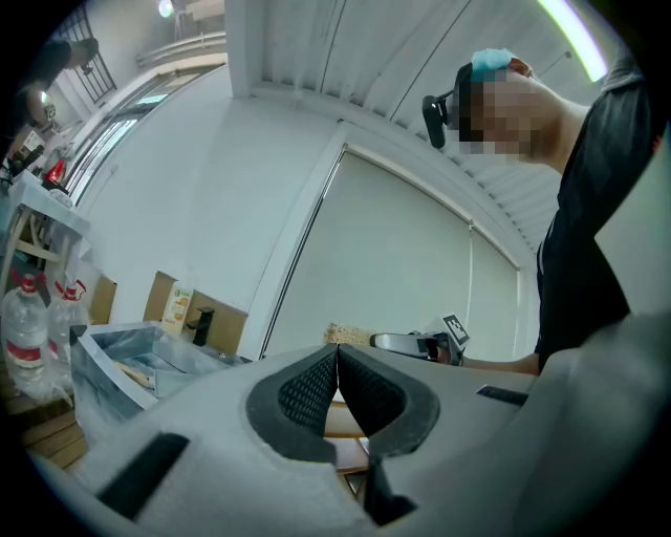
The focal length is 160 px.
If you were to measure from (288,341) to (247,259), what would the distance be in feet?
1.82

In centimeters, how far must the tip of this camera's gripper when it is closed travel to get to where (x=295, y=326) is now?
93.5

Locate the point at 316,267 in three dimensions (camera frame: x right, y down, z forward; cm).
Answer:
(-12.8, 0.8, 106.2)

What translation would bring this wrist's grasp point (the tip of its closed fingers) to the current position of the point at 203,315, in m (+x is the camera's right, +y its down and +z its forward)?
(-0.562, 0.152, 0.430)

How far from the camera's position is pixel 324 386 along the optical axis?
0.275 ft

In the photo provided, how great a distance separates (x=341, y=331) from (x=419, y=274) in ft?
4.39

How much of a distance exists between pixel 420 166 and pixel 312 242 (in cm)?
146.3

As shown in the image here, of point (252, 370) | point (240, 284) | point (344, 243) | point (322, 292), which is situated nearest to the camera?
point (252, 370)

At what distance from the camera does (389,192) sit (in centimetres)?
141.7

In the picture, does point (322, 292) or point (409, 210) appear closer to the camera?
point (322, 292)

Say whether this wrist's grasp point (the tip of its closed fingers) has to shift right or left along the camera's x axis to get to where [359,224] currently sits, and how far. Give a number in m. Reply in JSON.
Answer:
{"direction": "right", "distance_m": 0.184}

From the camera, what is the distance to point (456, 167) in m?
1.43

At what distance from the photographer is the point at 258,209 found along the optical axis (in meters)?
0.85

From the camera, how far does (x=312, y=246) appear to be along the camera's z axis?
42.79 inches

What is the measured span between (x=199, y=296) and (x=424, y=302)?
1582mm

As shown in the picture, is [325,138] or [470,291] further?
[470,291]

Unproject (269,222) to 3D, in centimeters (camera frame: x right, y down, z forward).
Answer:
(-37.4, -25.3, 85.4)

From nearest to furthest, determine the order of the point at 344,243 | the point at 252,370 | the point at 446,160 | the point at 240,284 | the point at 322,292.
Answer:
the point at 252,370 < the point at 240,284 < the point at 322,292 < the point at 344,243 < the point at 446,160

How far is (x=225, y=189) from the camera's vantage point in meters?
0.82

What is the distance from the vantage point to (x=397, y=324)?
114.1 cm

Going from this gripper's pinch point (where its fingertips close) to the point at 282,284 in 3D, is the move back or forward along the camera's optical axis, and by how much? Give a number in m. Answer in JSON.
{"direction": "forward", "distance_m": 0.832}

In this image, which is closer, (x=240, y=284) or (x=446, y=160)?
(x=240, y=284)

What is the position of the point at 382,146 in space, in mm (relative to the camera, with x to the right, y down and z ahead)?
(475, -1218, 1333)

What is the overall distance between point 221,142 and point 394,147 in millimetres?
1585

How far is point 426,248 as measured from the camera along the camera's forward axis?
4.549 ft

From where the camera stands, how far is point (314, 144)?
1082mm

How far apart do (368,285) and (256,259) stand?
0.77m
